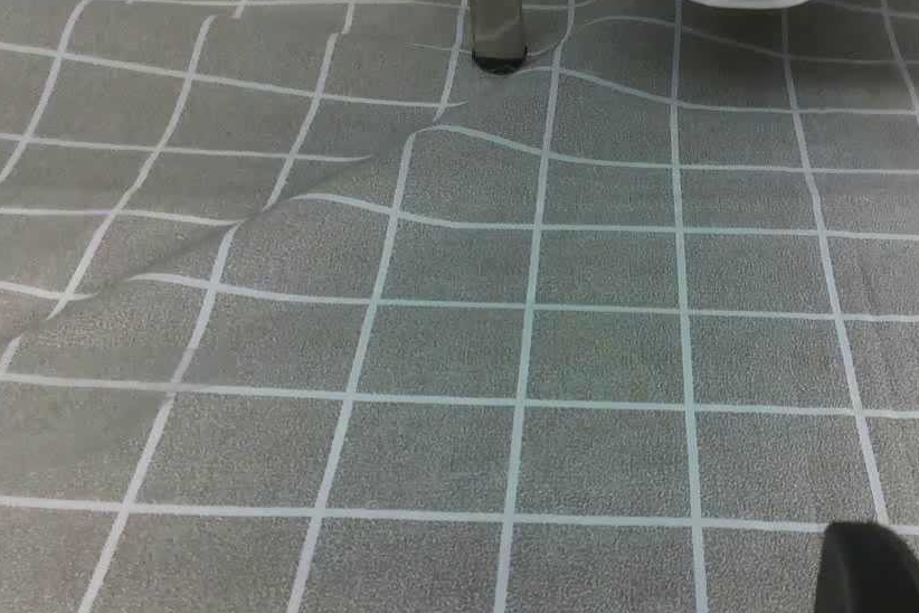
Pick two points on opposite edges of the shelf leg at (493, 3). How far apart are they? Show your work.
Actual size ≈ 2.3 cm
Edge pixels: (467, 5), (522, 2)
Size in the image = √((522 − 467)² + (5 − 2)²) = 55 px
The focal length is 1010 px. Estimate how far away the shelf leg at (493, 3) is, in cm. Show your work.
Distance from the camera = focal length × actual size ÷ size in the image = 1010 × 2.3 ÷ 55 = 42.2 cm
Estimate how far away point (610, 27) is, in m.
0.444
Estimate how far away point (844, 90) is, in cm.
41.5
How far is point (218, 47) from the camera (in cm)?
43.7
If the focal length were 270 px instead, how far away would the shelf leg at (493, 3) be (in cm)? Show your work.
Distance from the camera = focal length × actual size ÷ size in the image = 270 × 2.3 ÷ 55 = 11.3 cm
